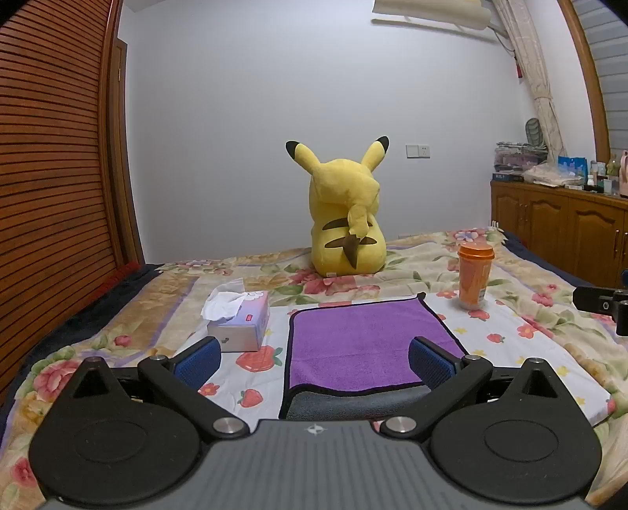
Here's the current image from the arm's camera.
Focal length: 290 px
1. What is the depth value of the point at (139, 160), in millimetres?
1657 millimetres
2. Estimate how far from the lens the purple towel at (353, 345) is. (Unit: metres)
0.492 metres
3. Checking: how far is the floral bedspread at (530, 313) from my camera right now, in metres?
0.536 metres
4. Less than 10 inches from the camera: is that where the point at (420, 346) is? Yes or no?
yes
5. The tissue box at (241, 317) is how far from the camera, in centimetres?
50.3 centimetres
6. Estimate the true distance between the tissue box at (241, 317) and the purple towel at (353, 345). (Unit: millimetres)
202 millimetres
